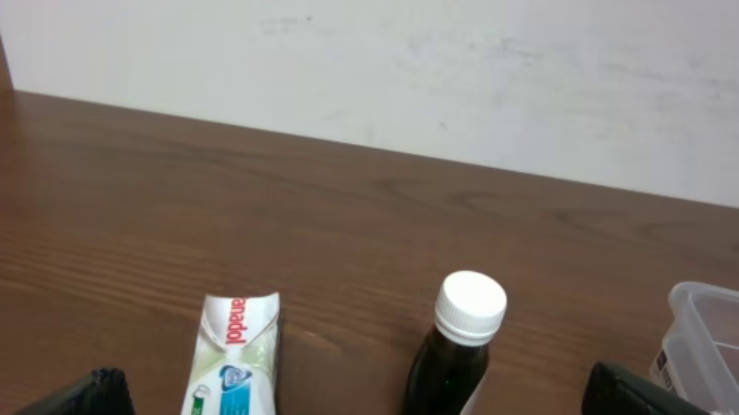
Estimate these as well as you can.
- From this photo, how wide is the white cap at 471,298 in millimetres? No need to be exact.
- 28 millimetres.
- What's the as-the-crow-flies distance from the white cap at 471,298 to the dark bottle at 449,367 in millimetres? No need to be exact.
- 35 millimetres.
